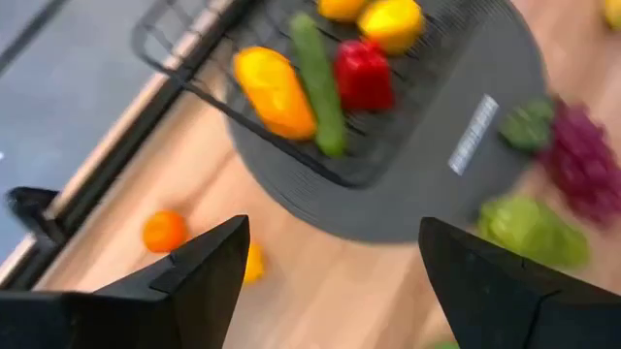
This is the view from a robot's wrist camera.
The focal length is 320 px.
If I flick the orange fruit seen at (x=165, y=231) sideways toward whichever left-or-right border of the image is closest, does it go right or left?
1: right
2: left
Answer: 2
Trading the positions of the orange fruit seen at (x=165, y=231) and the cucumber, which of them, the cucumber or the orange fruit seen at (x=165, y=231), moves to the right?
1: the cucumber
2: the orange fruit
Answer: 2
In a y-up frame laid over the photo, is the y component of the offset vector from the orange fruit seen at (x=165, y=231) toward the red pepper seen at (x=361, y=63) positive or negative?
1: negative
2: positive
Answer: 2
